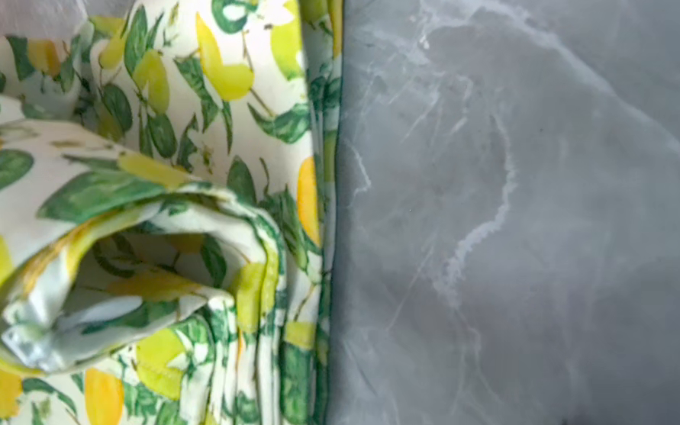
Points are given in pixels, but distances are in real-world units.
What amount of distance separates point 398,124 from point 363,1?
0.124 feet

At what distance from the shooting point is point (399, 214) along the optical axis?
13.0 centimetres

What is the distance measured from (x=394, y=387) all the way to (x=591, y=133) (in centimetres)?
7.1

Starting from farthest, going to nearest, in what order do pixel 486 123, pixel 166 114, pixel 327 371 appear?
pixel 166 114 → pixel 327 371 → pixel 486 123

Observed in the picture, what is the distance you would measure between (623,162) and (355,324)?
0.074 meters

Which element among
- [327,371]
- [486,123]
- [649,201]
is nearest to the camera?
[649,201]

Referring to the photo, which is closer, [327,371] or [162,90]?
[327,371]

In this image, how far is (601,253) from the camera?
9.9 centimetres

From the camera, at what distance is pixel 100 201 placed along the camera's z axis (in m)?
0.111

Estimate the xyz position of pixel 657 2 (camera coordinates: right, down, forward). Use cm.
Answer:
(6.2, -3.8, 9.4)

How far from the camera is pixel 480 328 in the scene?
4.48 inches

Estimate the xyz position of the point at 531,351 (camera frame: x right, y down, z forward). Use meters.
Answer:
(0.039, 0.026, 0.106)

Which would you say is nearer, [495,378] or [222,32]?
[495,378]

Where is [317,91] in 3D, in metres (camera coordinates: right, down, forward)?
(-0.006, -0.032, 0.141)

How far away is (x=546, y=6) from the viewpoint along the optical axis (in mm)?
109

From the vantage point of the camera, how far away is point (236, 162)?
0.152 metres

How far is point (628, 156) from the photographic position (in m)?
0.096

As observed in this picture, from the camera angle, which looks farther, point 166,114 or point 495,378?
point 166,114

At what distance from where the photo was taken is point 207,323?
150mm

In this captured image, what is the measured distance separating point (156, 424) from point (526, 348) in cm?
11.3

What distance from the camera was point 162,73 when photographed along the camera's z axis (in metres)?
0.175

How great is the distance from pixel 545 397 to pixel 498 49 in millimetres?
71

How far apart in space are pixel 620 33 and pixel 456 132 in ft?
0.129
